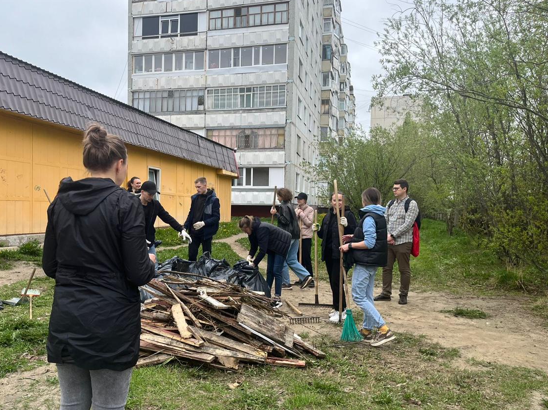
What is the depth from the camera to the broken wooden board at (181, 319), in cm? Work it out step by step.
Opposite edges: (173, 304), (188, 338)
True span across the view ≈ 41.5 cm
Apparent span = √((188 − 173)² + (338 − 304)²) = 37 px
Focal length ≈ 450 px
Distance from the camera = focal length × true span / apparent span = 450 × 41.5 / 37 = 504.7 cm
